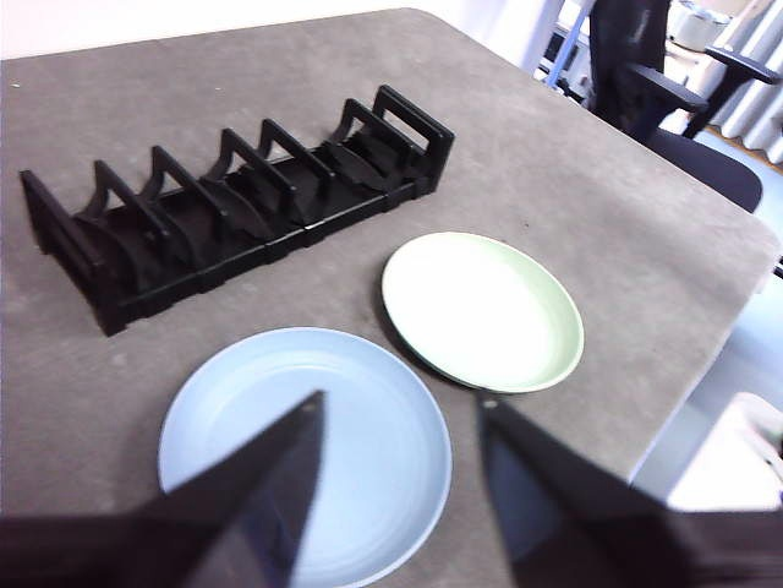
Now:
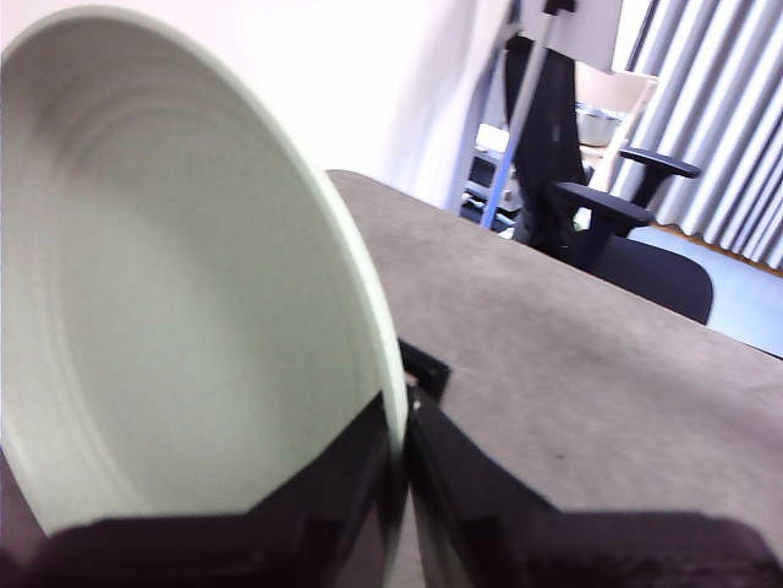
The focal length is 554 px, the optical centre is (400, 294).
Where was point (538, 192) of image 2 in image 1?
[607, 74]
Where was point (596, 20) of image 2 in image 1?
out of view
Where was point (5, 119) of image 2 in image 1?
out of view
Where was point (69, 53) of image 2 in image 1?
out of view
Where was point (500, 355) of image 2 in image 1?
[507, 161]
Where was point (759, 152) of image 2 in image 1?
out of view
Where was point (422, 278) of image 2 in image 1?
[462, 100]
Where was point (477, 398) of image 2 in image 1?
[477, 181]
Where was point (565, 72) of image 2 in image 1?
out of view
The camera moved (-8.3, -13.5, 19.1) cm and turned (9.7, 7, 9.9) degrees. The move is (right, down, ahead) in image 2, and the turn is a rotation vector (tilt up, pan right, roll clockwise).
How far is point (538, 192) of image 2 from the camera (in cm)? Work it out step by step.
Same point in image 1: (607, 74)
Lens distortion: small
Corrected for the turn = (607, 74) rotated by (-9.7, -7, -9.9) degrees = (495, 158)
Disparity in x = 495 - 538 = -43 px
Pixels from centre = 495 - 400 = 95 px
Depth = (focal length × move right - pixels from centre × move ahead) / disparity = (554 × (-8.3) - 95 × 19.1) / (-43) = (-4598.2 - 1814.5) / (-43) = -6412.7 / (-43) = 149.1 cm
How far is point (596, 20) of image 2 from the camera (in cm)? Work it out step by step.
Same point in image 1: out of view, so can't triangulate
Depth ≈ 98.3 cm
